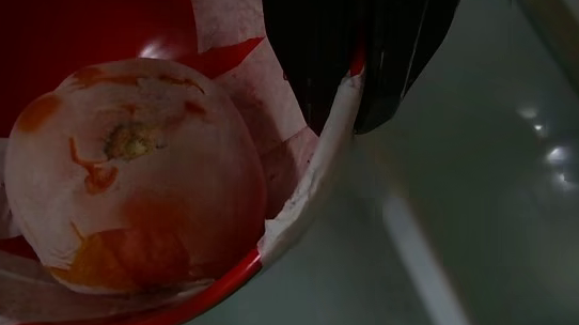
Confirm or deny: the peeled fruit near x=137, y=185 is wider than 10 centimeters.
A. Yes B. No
B.
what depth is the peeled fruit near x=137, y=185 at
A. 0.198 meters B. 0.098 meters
B.
